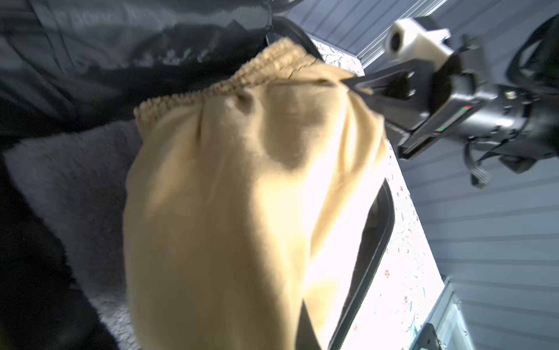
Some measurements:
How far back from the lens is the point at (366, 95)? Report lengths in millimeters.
184

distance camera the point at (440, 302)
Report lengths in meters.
0.53

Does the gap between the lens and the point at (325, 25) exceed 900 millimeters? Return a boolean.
False

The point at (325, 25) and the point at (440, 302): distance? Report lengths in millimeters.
773

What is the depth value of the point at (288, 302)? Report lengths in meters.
0.07

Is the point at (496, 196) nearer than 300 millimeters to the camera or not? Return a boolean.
False

